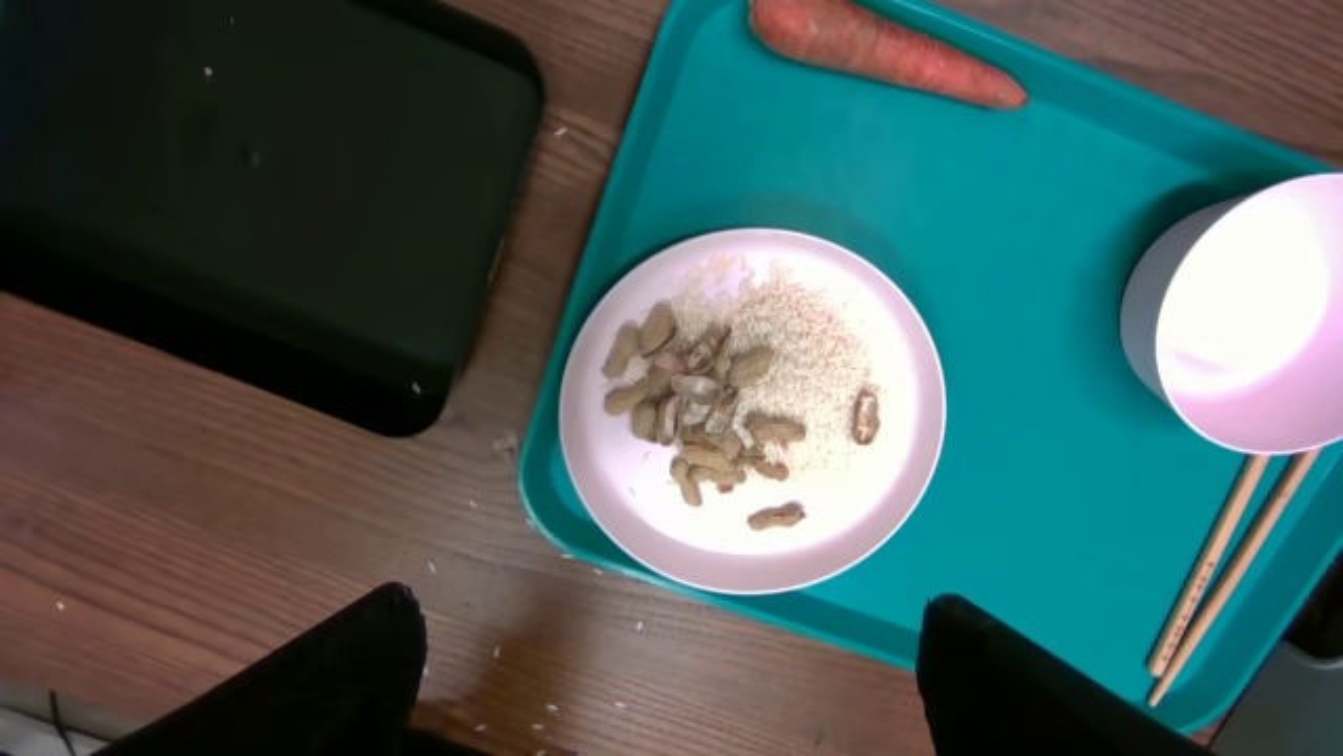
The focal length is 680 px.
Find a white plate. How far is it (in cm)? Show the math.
Position in the image: (687, 542)
Edges: (561, 411), (945, 411)
Size in pixels = 945 − 561 = 384 px
Real size ≈ 18.7 cm
Depth = focal length × real size ÷ size in pixels = 680 × 18.7 ÷ 384 = 33.1 cm
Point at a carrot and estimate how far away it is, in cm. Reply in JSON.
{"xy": [823, 32], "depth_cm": 27.9}
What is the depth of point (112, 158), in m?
0.32
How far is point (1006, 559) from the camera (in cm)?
36.9
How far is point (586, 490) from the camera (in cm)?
34.4
